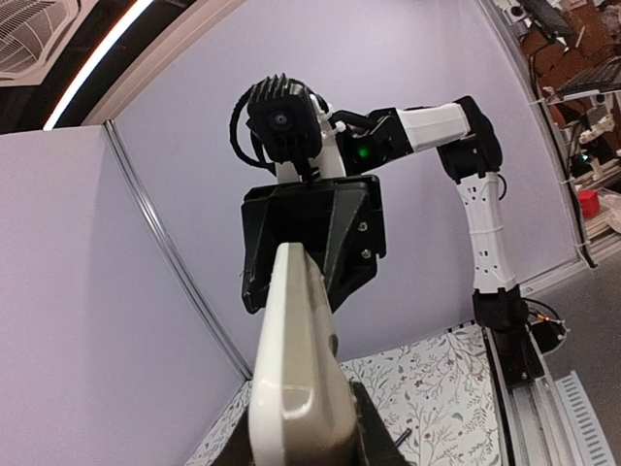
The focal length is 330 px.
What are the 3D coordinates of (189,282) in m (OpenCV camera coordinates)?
(-0.359, 0.162, 0.957)

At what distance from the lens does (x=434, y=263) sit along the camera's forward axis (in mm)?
720

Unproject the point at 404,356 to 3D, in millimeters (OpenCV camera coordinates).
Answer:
(219, 291, 696)

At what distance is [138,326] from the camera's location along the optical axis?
757mm

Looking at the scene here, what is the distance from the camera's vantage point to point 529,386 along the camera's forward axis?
16.21 inches

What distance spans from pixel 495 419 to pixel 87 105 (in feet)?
11.267

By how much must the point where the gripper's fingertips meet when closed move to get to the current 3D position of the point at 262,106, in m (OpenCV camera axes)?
(-0.026, -0.121, 0.085)

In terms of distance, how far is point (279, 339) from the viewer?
0.075m

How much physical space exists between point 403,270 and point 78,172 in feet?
2.940

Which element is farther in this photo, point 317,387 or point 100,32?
point 100,32

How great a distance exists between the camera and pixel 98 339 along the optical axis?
0.644 meters

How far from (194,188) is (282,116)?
74.7 cm

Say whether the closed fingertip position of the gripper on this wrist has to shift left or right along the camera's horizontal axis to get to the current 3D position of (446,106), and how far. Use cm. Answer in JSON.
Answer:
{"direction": "right", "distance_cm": 20.5}

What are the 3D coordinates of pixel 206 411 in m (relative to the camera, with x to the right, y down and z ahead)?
(-0.285, 0.511, 0.805)

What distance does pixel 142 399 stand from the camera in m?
0.666

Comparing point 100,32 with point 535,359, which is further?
point 100,32

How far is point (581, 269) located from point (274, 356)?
2.625 feet

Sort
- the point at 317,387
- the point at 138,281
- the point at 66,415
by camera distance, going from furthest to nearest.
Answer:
1. the point at 138,281
2. the point at 66,415
3. the point at 317,387

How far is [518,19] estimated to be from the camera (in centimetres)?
48.8

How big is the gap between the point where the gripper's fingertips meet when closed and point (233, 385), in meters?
0.975

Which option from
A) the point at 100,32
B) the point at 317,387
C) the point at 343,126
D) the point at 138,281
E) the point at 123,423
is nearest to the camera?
the point at 317,387

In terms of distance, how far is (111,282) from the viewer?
0.740 meters

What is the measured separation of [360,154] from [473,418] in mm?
448

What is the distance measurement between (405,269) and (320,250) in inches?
21.89

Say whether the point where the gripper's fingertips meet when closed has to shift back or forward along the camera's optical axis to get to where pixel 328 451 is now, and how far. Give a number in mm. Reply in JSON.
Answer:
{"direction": "back", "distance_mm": 43}

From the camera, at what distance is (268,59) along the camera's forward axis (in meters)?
0.705
